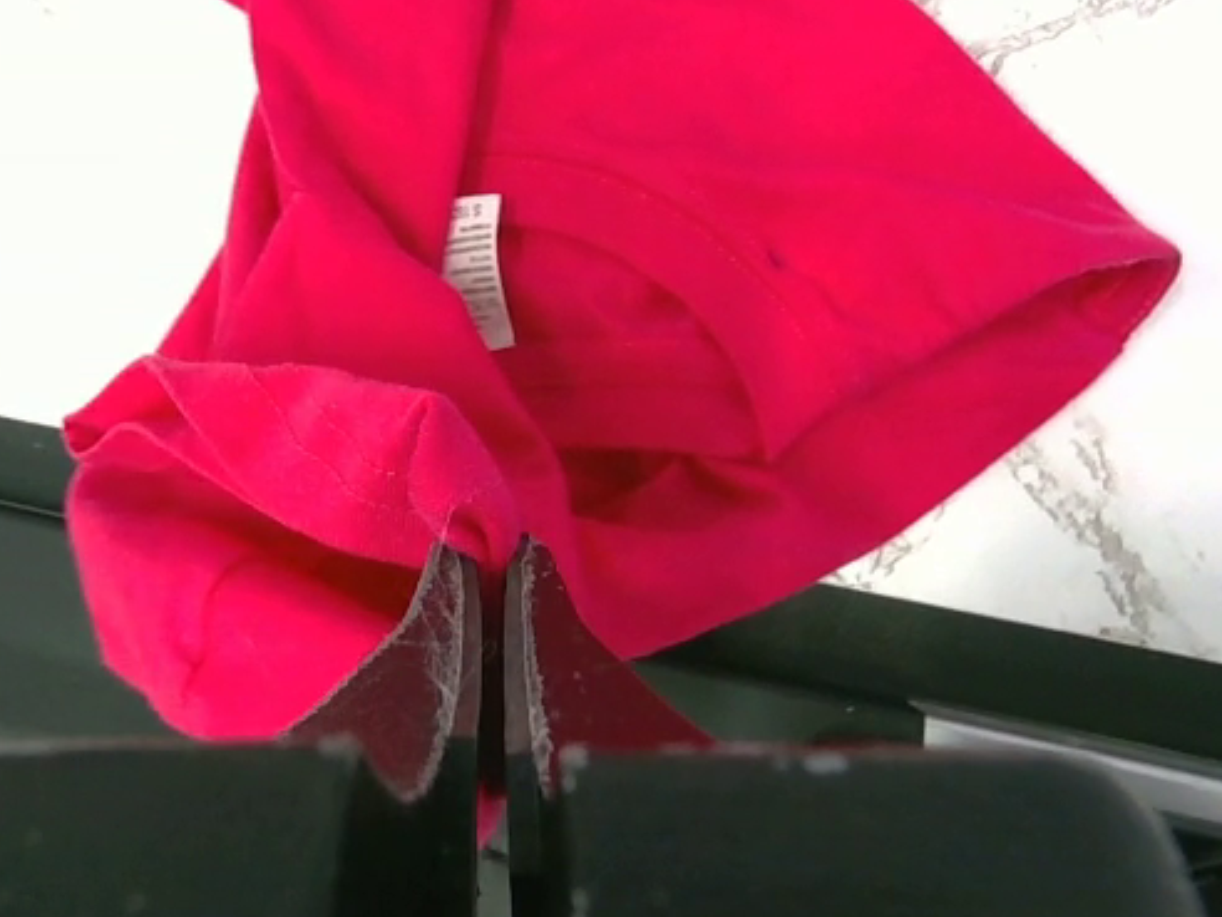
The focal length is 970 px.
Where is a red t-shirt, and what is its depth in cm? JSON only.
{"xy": [542, 209], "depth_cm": 25.0}
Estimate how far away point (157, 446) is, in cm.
20.1
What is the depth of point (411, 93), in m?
0.25
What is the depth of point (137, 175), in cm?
29.6
